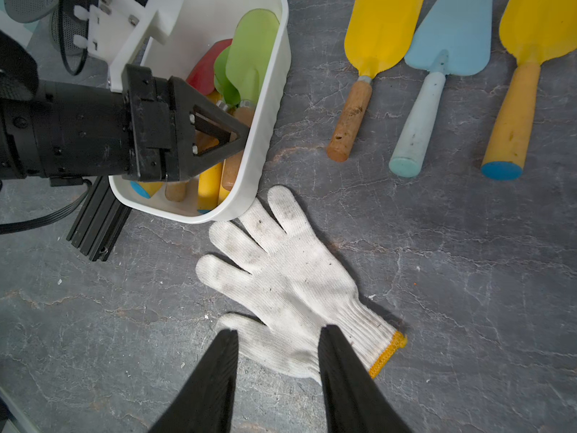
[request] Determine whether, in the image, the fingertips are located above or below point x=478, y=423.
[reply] above
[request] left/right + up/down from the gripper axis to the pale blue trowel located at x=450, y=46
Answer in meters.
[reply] right by 0.170 meters; up by 0.116 meters
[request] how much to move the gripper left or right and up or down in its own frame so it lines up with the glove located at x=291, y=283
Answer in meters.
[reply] right by 0.012 meters; down by 0.083 meters
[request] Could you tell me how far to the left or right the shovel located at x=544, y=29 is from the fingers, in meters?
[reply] right by 0.239 meters
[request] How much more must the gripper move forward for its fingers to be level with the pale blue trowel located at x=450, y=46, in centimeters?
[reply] 22.3 centimeters
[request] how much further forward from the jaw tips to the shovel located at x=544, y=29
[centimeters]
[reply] 20.3 centimeters
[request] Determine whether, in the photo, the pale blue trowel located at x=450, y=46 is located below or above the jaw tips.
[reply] above
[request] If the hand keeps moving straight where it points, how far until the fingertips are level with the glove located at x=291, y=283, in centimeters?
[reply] 12.5 centimeters
